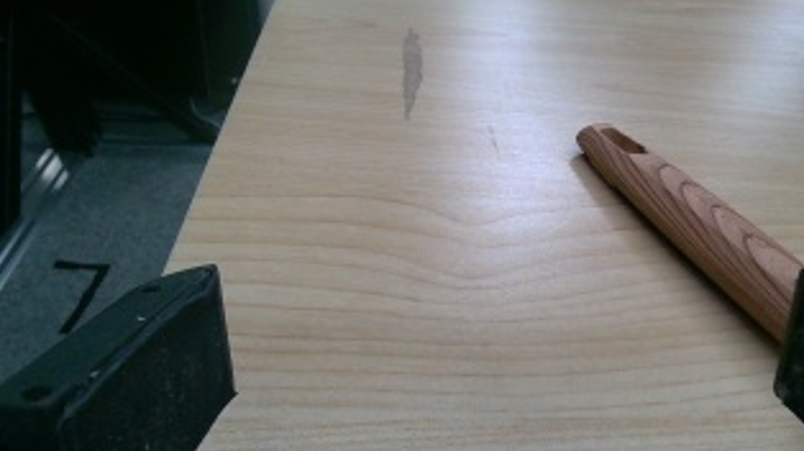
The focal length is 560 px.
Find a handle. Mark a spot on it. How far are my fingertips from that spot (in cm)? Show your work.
Where the fingertips would meet: at (495, 286), depth ≈ 11.2 cm
Handle: at (741, 257), depth ≈ 16.0 cm
Forward = object depth - fingertip depth = 16.0 - 11.2 = 4.8 cm
Right of the fingertips ≈ 7.6 cm
Down from the fingertips ≈ -0.8 cm
Straight-line distance = √(forward² + right² + down²) = √(4.8² + 7.6² + (-0.8)²) = 9.0 cm
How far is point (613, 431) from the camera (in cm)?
13.5
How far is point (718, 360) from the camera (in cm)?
15.4
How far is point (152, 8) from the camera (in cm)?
114.8
